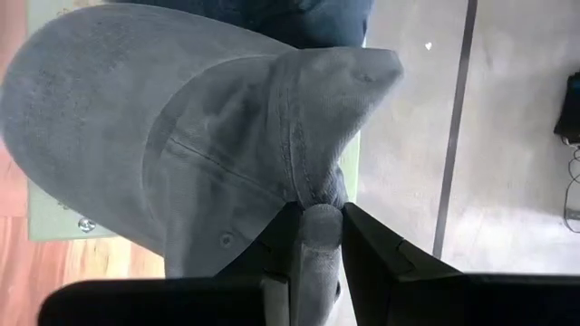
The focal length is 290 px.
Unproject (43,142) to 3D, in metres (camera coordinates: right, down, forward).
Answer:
(-0.128, -0.011, 0.147)

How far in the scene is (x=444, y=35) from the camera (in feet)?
5.308

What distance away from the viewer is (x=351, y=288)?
85 millimetres

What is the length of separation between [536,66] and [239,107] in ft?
8.366

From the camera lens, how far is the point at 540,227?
211.3cm

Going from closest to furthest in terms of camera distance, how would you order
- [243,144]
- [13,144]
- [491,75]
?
1. [243,144]
2. [13,144]
3. [491,75]

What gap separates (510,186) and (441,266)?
93.09 inches

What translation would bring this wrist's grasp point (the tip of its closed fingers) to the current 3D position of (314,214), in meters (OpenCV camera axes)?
(-0.005, -0.002, -0.015)

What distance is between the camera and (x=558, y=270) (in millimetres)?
2225

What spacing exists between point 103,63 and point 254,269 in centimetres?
13.8

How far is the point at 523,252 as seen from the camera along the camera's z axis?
205.2 centimetres

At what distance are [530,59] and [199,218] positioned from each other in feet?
8.298

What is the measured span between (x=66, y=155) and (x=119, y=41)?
0.064 m

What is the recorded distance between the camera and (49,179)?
6.27 inches

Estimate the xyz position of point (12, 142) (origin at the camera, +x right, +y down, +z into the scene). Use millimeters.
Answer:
(-145, -11, 149)

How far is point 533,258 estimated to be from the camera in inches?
82.77

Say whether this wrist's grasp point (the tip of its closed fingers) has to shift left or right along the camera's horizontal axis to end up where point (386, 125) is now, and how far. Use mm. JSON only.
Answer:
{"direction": "right", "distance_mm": 456}

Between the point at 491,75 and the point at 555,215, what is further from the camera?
the point at 555,215

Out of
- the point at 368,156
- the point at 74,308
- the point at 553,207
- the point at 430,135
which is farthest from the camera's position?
the point at 553,207

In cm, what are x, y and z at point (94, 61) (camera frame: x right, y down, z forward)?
(-9.9, -5.0, 14.3)

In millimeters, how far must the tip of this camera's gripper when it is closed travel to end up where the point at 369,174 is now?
1419

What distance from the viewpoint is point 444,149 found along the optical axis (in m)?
1.682

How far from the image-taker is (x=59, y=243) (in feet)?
0.998

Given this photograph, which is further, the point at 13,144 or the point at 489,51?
the point at 489,51

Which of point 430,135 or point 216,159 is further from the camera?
point 430,135

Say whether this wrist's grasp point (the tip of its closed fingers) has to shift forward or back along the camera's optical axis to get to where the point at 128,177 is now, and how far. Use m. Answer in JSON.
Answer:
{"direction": "forward", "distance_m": 0.037}

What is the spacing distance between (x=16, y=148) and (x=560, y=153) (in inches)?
113.95
